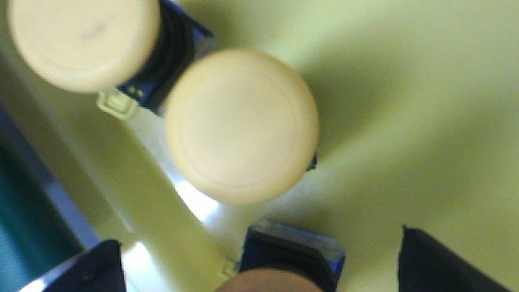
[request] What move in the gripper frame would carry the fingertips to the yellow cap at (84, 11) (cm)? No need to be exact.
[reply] Move 5 centimetres left, 6 centimetres up and 2 centimetres forward.
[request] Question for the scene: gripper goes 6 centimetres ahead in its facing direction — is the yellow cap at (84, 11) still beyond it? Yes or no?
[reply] No
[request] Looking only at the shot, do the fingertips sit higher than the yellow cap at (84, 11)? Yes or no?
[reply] No.
